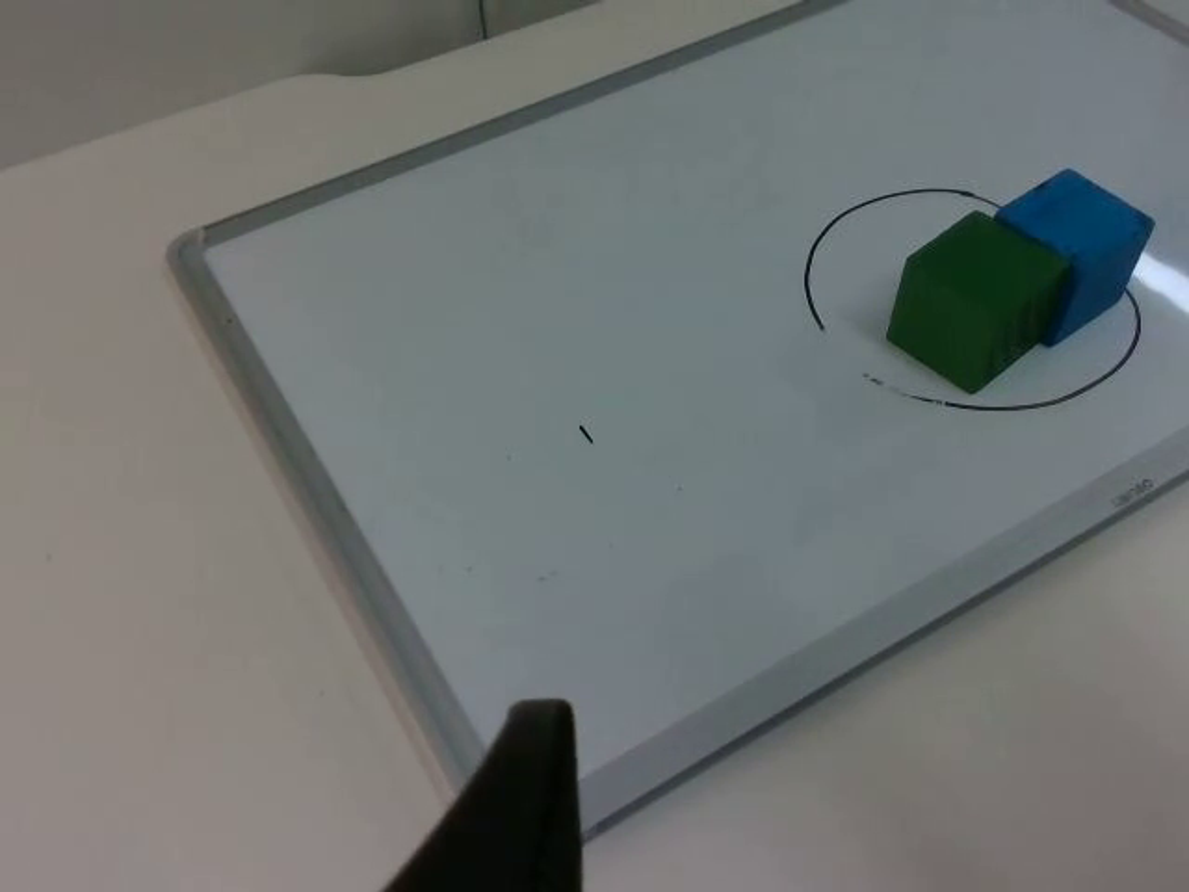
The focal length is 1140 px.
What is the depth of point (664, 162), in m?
0.63
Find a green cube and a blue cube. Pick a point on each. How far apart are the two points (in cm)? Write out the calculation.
Green cube: at (979, 288), depth: about 48.4 cm
Blue cube: at (1071, 214), depth: about 50.8 cm
Offset in the image plane: about 6.0 cm
Depth offset = 50.8 - 48.4 = 2.4 cm
Total distance = sqrt(offset in the image plane^2 + depth offset^2) = sqrt(6.0^2 + 2.4^2) = 6.5 cm
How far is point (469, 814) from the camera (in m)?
0.09
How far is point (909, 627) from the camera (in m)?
0.44
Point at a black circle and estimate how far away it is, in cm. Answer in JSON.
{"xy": [905, 194], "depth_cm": 60.3}
